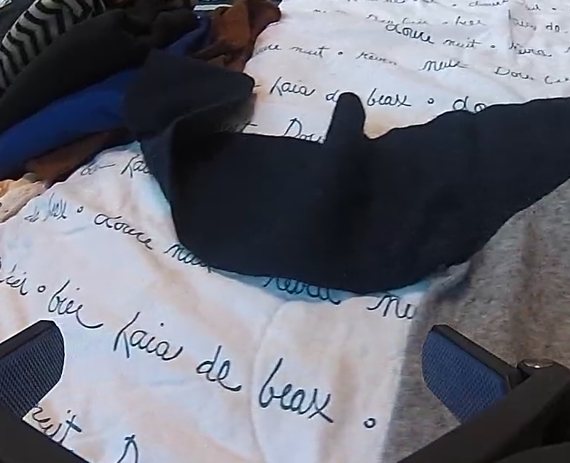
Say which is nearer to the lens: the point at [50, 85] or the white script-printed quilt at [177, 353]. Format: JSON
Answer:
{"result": "white script-printed quilt at [177, 353]"}
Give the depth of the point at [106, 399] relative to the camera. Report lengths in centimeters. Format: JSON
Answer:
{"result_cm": 24.3}
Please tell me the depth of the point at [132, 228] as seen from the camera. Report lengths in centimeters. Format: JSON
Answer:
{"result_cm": 34.0}
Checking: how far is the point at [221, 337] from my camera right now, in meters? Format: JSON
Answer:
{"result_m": 0.265}
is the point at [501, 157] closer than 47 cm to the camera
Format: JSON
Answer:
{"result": true}
